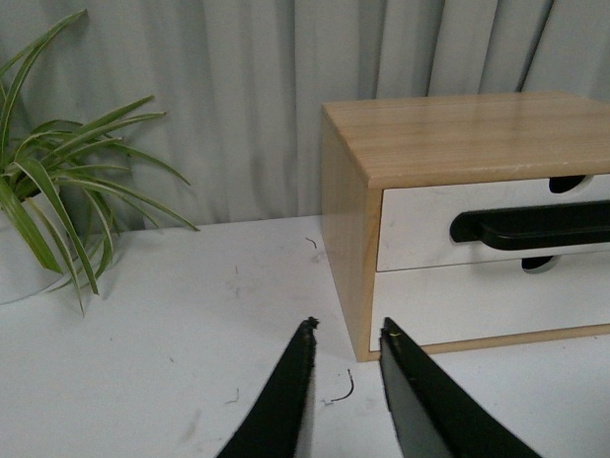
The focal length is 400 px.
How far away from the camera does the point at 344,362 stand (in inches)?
16.03

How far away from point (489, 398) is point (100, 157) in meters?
0.568

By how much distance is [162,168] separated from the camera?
591mm

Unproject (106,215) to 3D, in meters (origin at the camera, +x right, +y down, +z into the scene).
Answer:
(-0.287, -0.019, 0.564)

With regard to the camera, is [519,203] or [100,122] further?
[100,122]

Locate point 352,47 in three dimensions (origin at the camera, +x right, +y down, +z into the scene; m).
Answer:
(0.064, -0.241, 0.526)

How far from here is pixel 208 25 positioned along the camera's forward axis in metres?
0.499

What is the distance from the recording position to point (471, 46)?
1.733 ft

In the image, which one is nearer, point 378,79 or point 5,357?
point 5,357

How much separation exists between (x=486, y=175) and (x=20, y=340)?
51.3cm

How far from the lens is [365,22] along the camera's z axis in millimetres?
519

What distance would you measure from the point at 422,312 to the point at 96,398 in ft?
1.071

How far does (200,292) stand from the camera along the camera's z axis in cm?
51.1

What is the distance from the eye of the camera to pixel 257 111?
56.6 centimetres

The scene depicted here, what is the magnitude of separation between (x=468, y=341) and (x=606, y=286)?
0.476 ft

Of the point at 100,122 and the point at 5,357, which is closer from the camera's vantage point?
the point at 5,357

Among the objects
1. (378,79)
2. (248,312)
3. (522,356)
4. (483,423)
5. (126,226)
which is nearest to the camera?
(483,423)

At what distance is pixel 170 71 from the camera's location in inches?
20.71

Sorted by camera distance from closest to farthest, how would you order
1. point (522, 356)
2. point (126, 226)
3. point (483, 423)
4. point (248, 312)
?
point (483, 423) → point (522, 356) → point (248, 312) → point (126, 226)

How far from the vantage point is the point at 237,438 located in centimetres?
6.2

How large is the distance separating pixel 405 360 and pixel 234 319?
40.8 centimetres

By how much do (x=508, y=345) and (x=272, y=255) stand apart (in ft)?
1.067

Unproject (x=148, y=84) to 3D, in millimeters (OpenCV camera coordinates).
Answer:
(-212, -196, 531)
